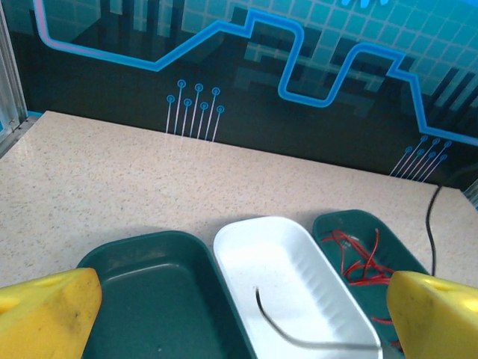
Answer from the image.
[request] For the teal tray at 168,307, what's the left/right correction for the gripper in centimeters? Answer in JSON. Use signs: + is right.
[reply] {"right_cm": -9.8}
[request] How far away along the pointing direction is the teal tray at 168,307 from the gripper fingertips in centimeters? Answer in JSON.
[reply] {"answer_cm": 19.5}
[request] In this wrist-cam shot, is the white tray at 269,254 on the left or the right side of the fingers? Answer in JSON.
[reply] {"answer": "right"}
